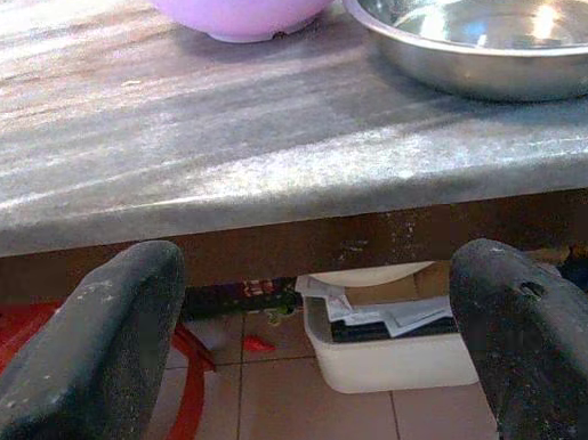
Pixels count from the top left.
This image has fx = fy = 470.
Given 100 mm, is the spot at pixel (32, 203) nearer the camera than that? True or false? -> false
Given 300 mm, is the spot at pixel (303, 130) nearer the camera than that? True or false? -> true
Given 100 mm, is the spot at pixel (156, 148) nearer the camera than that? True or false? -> false
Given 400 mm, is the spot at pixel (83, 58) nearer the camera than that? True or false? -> true
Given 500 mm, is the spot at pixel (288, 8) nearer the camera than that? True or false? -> true
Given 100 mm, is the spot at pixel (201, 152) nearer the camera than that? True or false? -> false
